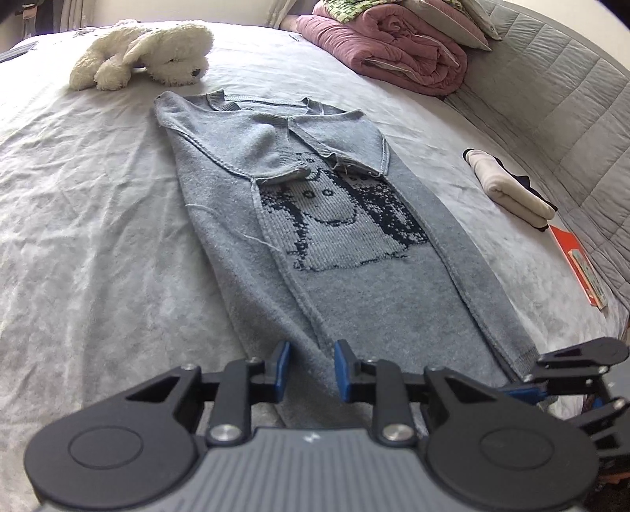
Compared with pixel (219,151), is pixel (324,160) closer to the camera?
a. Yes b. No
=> b
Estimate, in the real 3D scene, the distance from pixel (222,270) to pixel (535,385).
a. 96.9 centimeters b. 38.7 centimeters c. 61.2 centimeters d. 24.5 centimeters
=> d
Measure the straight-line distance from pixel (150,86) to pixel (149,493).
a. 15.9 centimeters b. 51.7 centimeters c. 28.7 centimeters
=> b
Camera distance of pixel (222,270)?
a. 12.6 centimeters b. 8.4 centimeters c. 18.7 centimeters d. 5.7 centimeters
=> c
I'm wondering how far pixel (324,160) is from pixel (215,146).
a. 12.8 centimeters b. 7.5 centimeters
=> a
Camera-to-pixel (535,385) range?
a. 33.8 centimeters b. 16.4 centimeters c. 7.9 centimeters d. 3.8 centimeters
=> b
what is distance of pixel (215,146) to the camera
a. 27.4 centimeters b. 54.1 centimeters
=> a
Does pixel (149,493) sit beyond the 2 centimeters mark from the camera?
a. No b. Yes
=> b
